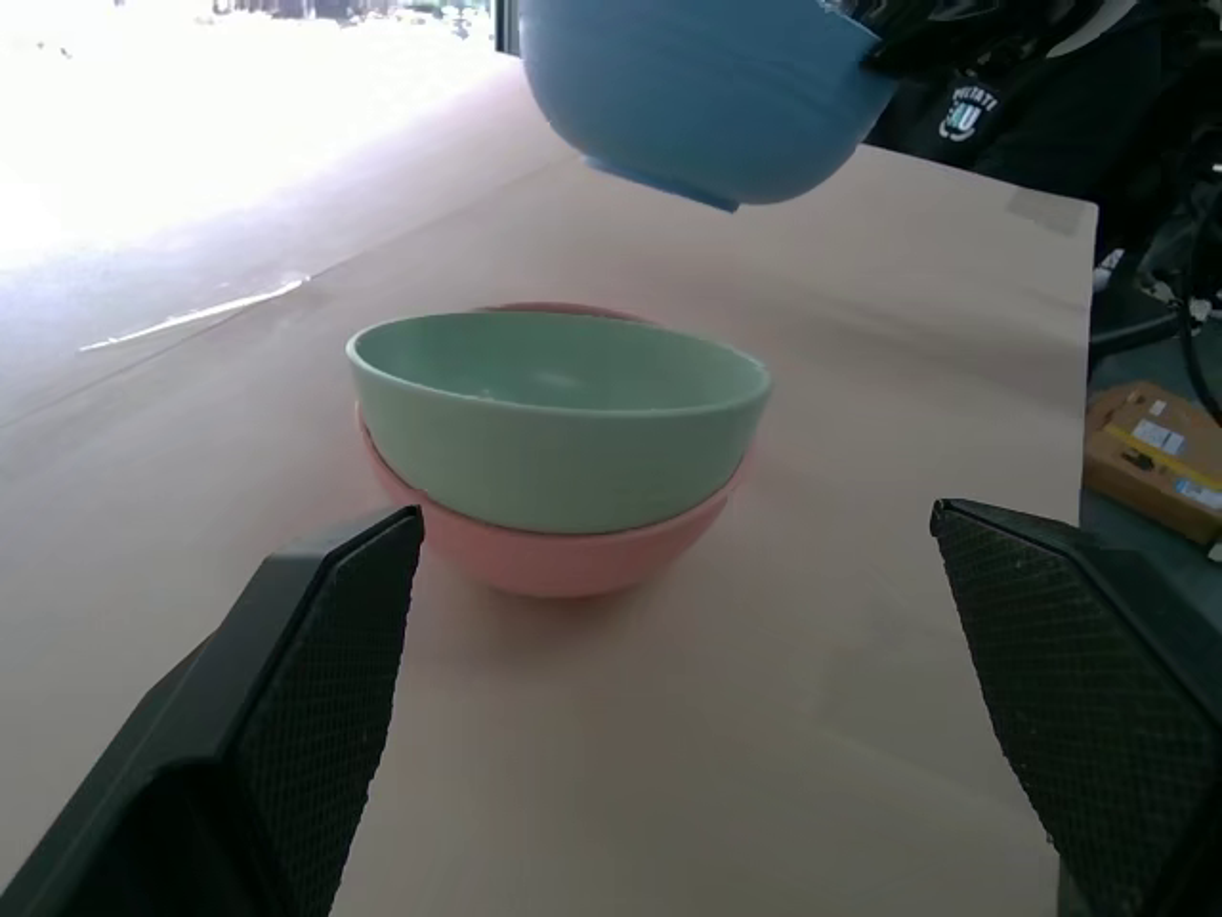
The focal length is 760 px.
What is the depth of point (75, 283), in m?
0.366
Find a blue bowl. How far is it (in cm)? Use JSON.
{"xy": [694, 62], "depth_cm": 25.8}
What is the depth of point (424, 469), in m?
0.203
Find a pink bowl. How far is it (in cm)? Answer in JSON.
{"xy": [537, 564], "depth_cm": 21.0}
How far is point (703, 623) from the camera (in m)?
0.233
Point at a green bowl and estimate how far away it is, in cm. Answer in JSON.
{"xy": [537, 421], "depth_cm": 18.1}
